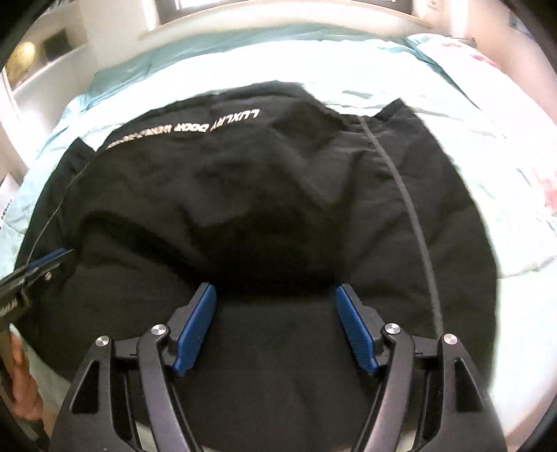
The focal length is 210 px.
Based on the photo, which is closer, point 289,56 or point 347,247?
point 347,247

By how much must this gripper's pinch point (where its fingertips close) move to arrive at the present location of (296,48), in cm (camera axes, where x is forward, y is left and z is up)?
(34.7, -6.0, 60.3)

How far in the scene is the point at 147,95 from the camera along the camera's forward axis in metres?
0.379

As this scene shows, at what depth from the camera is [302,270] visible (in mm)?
126

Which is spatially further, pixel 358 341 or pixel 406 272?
pixel 406 272

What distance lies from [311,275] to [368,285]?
0.114 ft

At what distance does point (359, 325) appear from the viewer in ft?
0.251

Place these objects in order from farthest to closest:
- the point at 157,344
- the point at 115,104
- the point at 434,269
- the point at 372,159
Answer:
the point at 115,104
the point at 372,159
the point at 434,269
the point at 157,344

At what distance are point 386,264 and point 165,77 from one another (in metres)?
0.689

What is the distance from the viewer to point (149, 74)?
0.483m

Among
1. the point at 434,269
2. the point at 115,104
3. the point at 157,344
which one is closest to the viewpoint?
the point at 157,344

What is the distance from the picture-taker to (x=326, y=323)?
10.4cm

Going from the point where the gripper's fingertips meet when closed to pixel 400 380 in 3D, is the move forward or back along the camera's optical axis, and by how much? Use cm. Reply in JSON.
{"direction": "back", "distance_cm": 8.5}

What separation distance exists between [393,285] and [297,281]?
58mm

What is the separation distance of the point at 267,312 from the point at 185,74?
2.040 ft

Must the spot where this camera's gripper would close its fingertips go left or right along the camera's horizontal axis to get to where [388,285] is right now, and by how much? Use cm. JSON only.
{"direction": "right", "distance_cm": 6.3}

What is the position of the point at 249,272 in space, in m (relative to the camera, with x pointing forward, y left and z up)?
(0.129, 0.016, -0.024)

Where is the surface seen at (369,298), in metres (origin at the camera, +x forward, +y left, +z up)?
(0.110, -0.053, -0.037)

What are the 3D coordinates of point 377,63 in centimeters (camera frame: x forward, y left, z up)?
(39.1, -27.2, 45.4)

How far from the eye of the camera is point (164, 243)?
132mm

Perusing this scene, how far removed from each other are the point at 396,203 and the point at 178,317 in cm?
14.5

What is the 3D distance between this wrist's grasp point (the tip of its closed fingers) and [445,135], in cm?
32.3

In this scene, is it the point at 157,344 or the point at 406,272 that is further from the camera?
the point at 406,272

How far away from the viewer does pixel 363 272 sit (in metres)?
0.118

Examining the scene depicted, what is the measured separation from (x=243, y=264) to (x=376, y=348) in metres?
0.090

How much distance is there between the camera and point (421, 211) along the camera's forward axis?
0.124 meters

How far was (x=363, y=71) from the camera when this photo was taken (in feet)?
1.138
